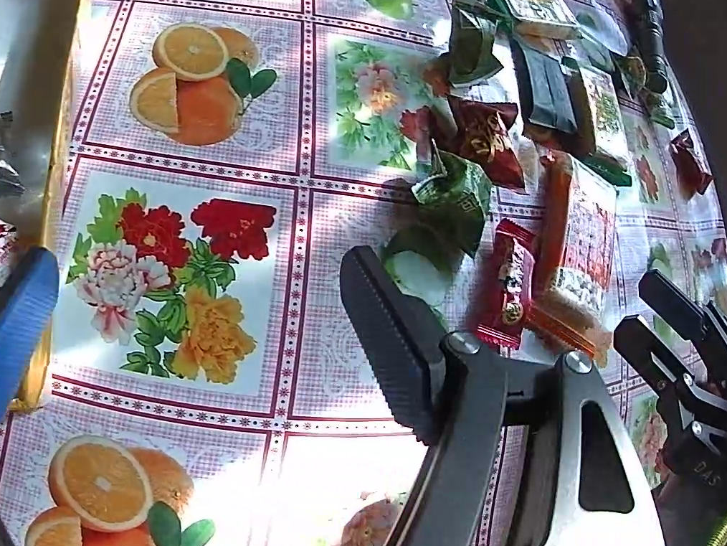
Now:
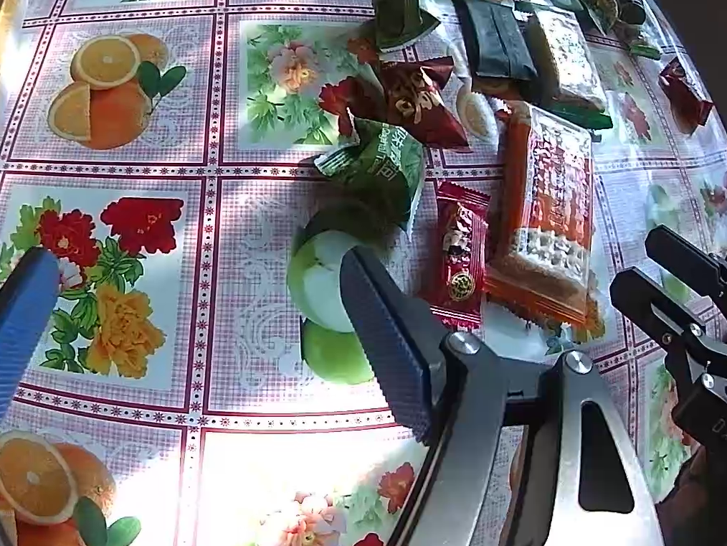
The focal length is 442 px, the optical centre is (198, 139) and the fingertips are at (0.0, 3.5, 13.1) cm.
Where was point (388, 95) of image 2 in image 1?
[464, 131]
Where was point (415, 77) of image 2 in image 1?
[491, 119]
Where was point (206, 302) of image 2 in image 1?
[296, 311]
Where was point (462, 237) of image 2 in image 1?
[516, 270]
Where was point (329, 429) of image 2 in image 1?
[397, 433]
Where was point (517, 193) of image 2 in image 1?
[558, 235]
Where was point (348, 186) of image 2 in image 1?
[429, 212]
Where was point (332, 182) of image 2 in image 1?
[416, 208]
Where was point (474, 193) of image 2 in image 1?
[523, 230]
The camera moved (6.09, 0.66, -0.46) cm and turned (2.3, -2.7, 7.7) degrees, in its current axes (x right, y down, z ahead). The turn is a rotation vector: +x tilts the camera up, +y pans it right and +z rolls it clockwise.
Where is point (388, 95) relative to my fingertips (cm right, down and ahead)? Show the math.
In image 1: (464, 131)
Lens distortion: too large to triangulate
Estimated depth ≈ 21.8 cm
Right of the camera ≈ 10.1 cm
Down from the camera ≈ -2.3 cm
From the fingertips = (right, down, depth) − fingertips = (10.1, -2.3, 21.8) − (0.0, 3.5, 13.1) = (10.1, -5.8, 8.7) cm
Would the fingertips close on that exact spot? no
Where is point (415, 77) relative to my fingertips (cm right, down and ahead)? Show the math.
In image 1: (491, 119)
Lens distortion: too large to triangulate
Estimated depth ≈ 20.7 cm
Right of the camera ≈ 11.2 cm
Down from the camera ≈ -3.2 cm
From the fingertips = (right, down, depth) − fingertips = (11.2, -3.2, 20.7) − (0.0, 3.5, 13.1) = (11.2, -6.7, 7.6) cm
Would the fingertips close on that exact spot? no
